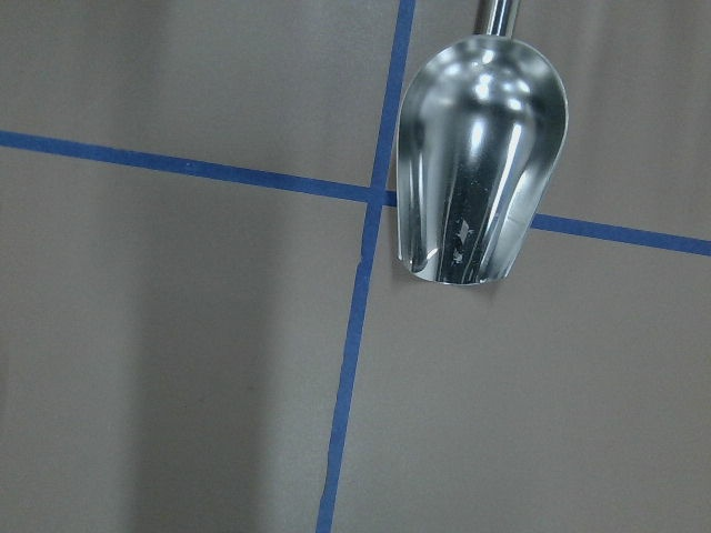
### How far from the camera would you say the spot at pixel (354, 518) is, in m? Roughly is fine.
0.35 m

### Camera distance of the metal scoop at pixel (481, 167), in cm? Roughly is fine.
30 cm

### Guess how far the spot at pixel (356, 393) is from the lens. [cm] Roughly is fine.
34 cm

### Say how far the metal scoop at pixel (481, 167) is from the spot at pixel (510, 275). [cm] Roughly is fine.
8 cm

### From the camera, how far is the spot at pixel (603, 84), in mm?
328 mm

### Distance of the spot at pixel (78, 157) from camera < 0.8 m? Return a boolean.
true

